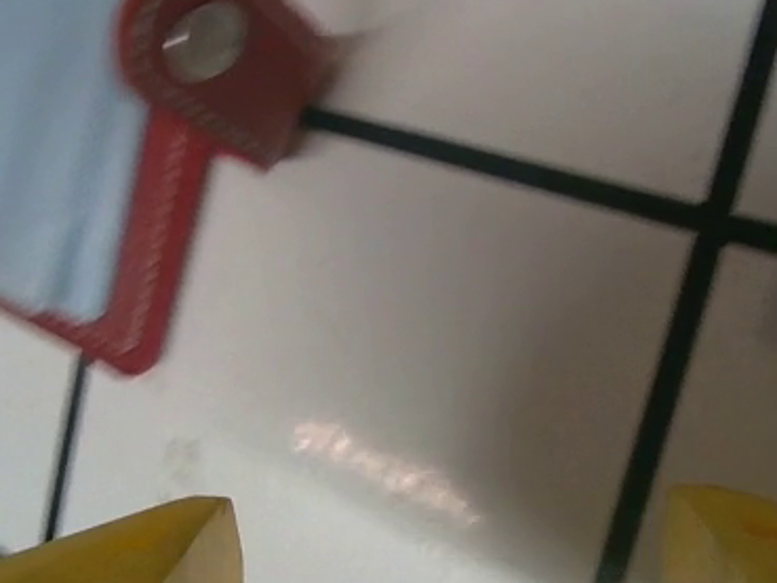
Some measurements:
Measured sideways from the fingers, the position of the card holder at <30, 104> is 0.078 m left.
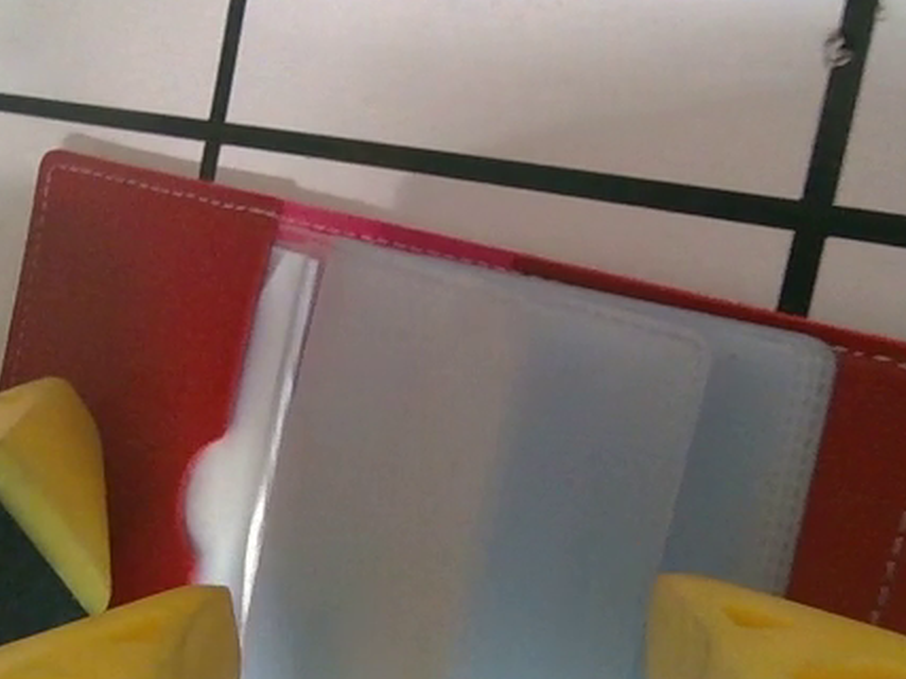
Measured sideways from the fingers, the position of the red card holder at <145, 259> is 0.051 m left.
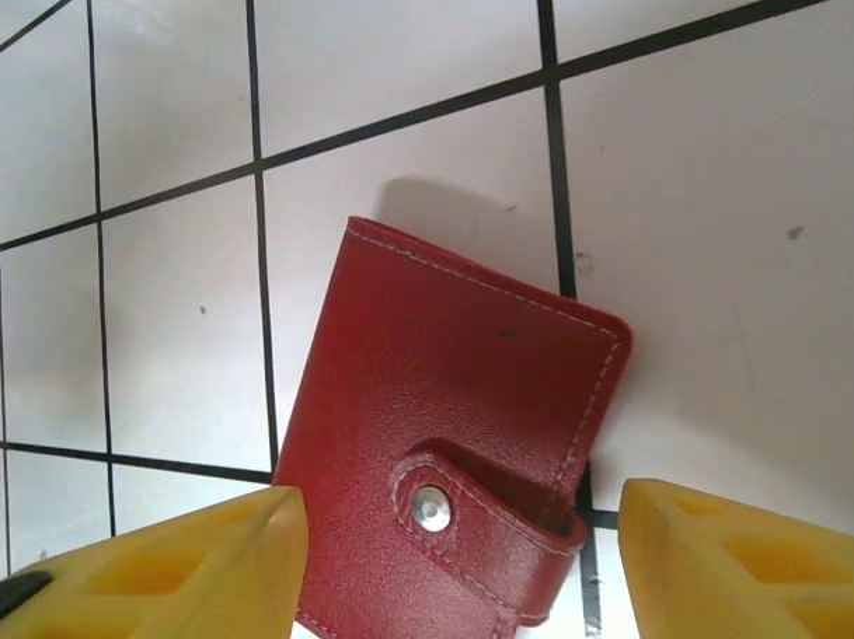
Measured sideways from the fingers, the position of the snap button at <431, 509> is 0.006 m left.
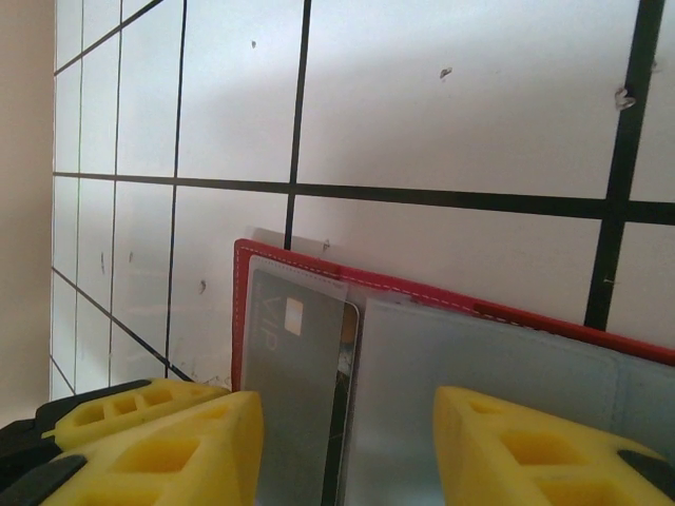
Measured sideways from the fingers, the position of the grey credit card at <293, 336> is 0.017 m left.
